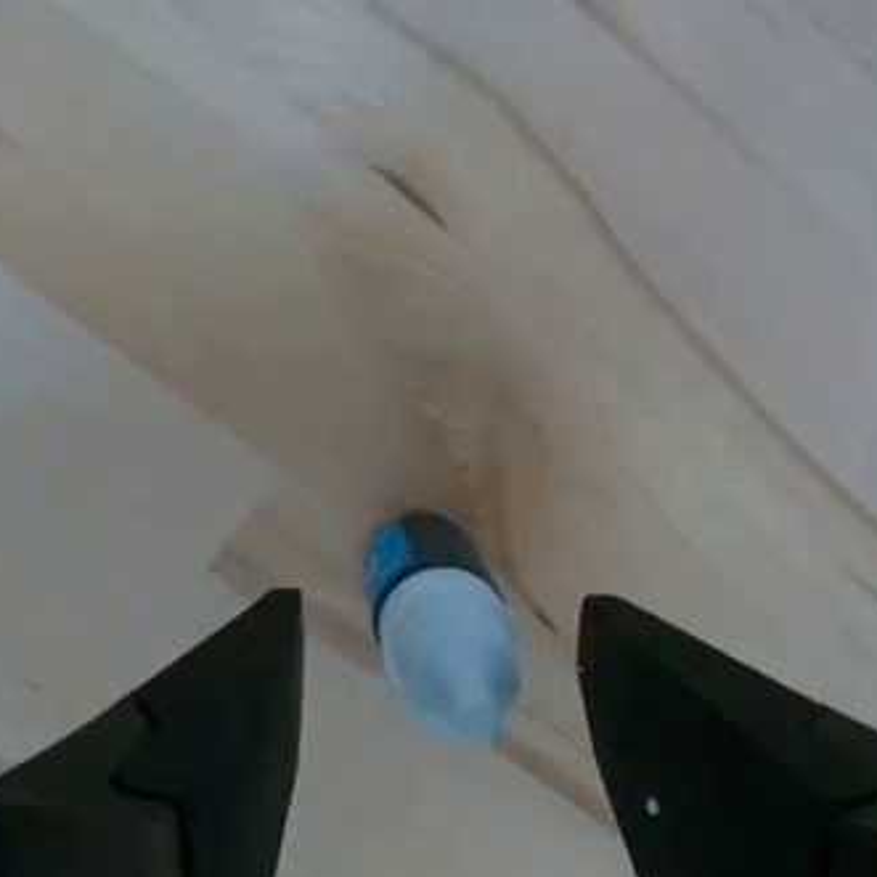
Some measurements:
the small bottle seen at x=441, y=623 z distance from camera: 111 millimetres
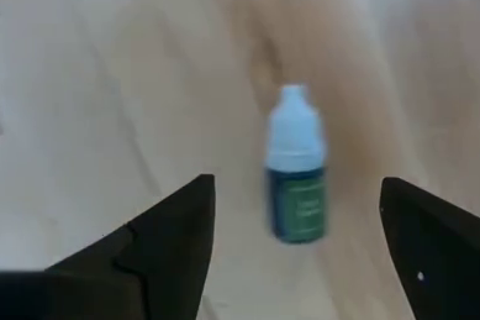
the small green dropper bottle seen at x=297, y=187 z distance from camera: 111 millimetres
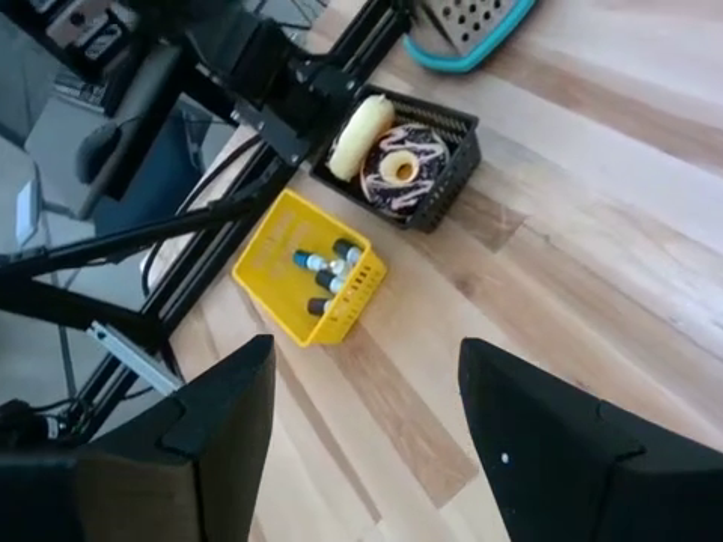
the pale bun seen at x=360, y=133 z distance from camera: 439 millimetres
